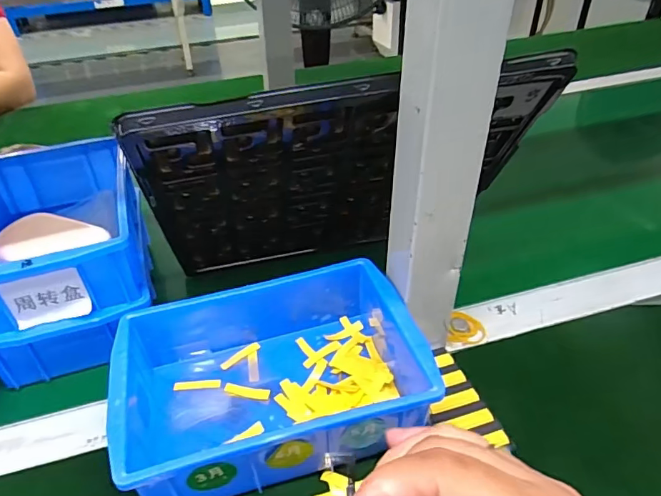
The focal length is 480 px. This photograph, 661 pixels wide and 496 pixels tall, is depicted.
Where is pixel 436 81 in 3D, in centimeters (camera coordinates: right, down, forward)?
(5.5, -8.6, 25.3)

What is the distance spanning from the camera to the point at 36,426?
34.9 centimetres

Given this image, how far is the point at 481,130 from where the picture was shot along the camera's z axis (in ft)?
0.917

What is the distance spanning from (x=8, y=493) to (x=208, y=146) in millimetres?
260

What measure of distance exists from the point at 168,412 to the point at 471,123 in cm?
28.0

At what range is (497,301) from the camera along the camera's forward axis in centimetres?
44.1

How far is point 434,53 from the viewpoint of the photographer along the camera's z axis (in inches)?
9.67

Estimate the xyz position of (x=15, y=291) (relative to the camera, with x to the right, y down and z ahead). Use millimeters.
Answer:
(-220, 31, 323)

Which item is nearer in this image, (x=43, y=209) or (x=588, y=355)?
(x=588, y=355)

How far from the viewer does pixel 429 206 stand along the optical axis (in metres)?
0.302

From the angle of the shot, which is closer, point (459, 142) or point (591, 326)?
point (459, 142)

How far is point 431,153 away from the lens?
27.8 cm

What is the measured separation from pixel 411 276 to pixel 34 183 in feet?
1.244

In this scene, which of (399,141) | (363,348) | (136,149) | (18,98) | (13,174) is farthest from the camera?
(18,98)

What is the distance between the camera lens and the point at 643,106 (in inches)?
48.19

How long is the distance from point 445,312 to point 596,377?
0.118 meters

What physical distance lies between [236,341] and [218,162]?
0.499 feet

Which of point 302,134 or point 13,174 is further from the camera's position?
point 13,174

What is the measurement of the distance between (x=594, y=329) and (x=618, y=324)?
0.020 metres

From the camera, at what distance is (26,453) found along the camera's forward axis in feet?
1.069

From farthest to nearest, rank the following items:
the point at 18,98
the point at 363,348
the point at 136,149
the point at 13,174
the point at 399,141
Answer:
the point at 18,98 > the point at 13,174 > the point at 363,348 > the point at 399,141 > the point at 136,149

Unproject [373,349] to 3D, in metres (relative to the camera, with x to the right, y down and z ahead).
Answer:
(0.033, 0.079, 0.380)

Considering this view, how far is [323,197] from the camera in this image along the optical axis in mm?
404
